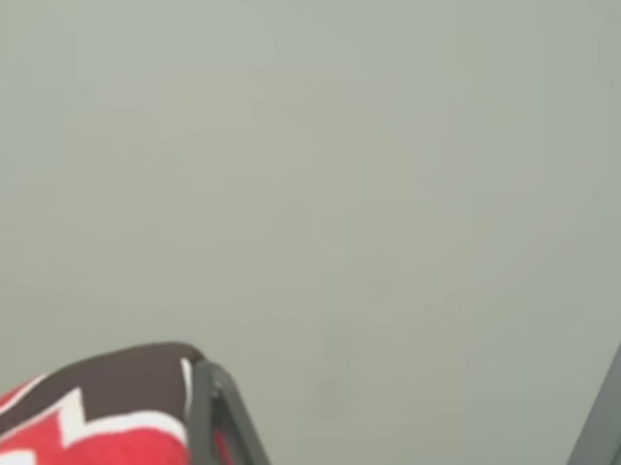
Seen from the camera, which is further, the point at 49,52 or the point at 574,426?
the point at 574,426

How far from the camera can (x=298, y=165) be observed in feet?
1.949

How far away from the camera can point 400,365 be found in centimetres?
63.9

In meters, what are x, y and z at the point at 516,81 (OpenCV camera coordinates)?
(0.143, -0.106, 0.576)

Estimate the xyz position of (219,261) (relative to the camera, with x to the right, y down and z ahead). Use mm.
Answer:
(-77, 25, 617)

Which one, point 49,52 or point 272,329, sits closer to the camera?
point 49,52

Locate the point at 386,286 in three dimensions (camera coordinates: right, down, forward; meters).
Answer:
(0.061, 0.047, 0.620)

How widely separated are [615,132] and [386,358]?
0.239 metres

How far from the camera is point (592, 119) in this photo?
0.583m

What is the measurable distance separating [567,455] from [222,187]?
375mm

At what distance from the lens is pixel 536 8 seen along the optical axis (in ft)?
1.845

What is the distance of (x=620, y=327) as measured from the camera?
2.053ft

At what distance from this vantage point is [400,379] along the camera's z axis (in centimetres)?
64.2

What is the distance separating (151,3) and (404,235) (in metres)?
0.268

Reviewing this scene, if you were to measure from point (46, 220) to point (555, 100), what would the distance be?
41.0cm

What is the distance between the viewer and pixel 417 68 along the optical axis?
0.574 m

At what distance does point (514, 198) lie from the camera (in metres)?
0.600

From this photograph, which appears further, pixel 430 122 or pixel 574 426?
pixel 574 426

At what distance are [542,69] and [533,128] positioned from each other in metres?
0.041

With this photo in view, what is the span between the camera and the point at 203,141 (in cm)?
58.9

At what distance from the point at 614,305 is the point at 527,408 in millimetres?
108
